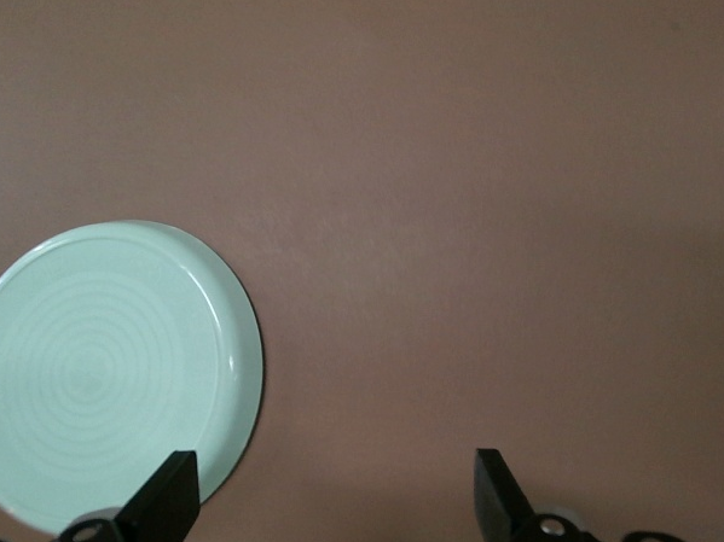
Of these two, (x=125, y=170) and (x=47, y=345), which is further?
(x=125, y=170)

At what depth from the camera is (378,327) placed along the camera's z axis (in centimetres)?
25.2

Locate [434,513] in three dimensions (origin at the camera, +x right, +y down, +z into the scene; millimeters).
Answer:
(36, 122, 230)

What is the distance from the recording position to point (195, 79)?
0.298 metres

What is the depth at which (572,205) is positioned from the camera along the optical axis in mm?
248

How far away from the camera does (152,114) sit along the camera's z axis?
0.299 metres

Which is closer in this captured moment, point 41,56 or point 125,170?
point 125,170

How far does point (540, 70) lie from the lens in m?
0.265

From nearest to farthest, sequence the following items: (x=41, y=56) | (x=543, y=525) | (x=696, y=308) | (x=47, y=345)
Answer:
(x=543, y=525) → (x=696, y=308) → (x=47, y=345) → (x=41, y=56)

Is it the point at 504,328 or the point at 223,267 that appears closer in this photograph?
the point at 504,328

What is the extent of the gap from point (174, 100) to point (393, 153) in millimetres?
145

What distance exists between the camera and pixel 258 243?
27.1cm

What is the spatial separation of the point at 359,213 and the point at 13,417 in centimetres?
21.9

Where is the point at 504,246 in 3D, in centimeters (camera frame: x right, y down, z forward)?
(7.6, -1.3, 25.0)

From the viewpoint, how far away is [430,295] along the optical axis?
251 mm

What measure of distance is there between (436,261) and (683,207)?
0.129 m

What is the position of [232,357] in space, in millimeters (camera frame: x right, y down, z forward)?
(-66, 45, 240)

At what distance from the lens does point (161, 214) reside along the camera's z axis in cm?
28.4

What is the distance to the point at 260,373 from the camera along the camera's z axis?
0.252m

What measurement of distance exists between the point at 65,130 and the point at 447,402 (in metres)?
0.293

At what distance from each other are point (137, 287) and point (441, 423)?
0.177 meters

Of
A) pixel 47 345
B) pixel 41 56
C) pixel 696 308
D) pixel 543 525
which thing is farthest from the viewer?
pixel 41 56

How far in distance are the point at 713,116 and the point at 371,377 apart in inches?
8.93
